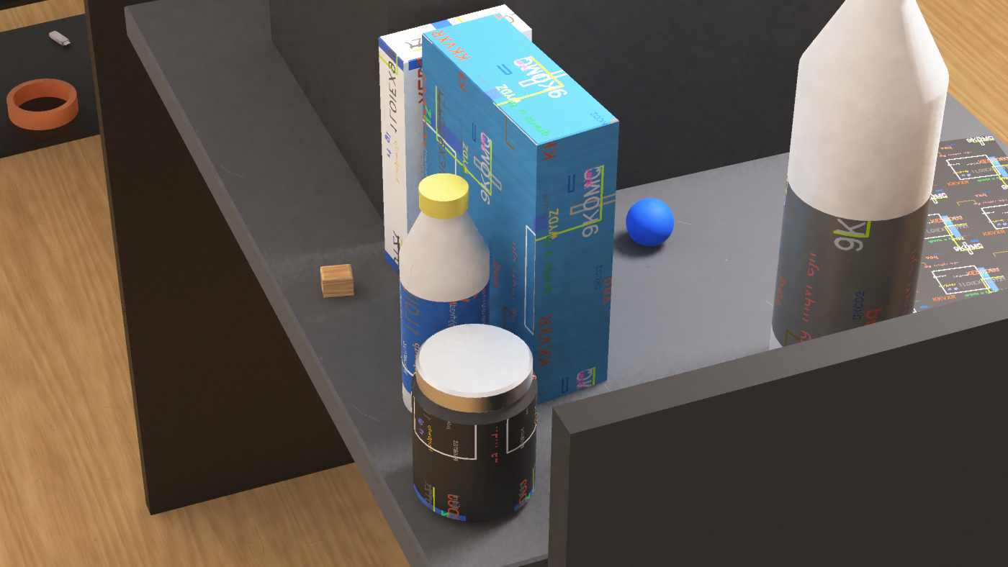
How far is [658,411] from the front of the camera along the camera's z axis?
950 mm

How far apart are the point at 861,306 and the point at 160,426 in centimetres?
106.6

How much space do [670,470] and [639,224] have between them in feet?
1.778

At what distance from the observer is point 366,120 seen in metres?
1.528

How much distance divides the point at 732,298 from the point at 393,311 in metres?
0.233

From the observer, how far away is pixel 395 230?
147.1 cm

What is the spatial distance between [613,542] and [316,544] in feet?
4.207

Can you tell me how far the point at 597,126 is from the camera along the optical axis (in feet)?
4.184

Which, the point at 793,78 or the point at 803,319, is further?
the point at 793,78

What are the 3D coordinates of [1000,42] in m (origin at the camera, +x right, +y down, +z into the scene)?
(0.712, -0.347, 3.080)

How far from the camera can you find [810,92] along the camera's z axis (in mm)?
1254

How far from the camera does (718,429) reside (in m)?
0.972

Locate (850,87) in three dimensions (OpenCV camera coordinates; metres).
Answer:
(0.199, -0.113, 1.235)

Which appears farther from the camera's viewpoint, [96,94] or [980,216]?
[96,94]

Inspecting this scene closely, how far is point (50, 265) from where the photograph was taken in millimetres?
2628

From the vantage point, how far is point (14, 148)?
9.253ft

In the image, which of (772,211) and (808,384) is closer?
(808,384)
